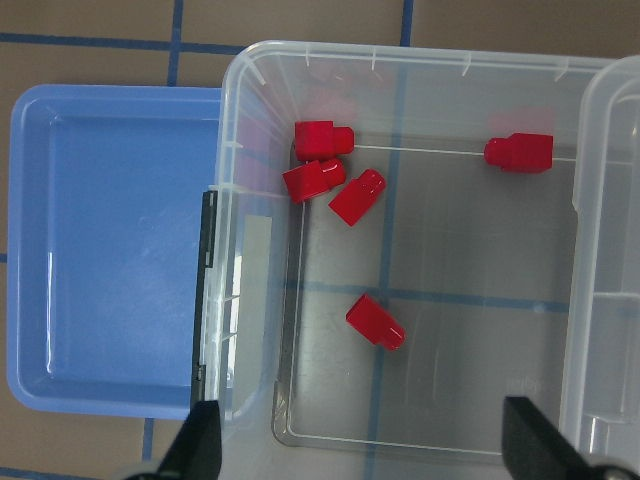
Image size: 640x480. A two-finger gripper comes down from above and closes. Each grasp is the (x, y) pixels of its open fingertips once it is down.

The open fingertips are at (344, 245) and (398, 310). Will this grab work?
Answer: No

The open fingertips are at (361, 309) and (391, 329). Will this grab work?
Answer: No

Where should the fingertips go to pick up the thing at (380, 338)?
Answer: [[359, 340], [392, 301]]

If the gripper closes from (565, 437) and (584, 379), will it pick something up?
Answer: Yes

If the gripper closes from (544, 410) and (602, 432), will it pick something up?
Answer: Yes

